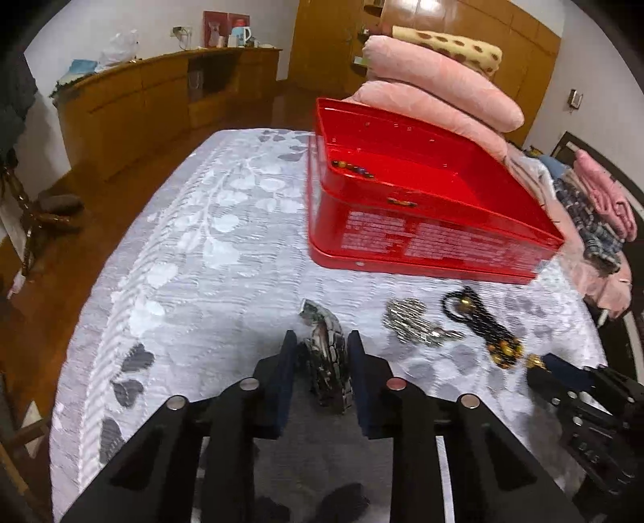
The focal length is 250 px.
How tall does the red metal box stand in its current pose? I'd say 6.8 centimeters.
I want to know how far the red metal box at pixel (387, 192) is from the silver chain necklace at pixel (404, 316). Straight line: 7.5 centimeters.
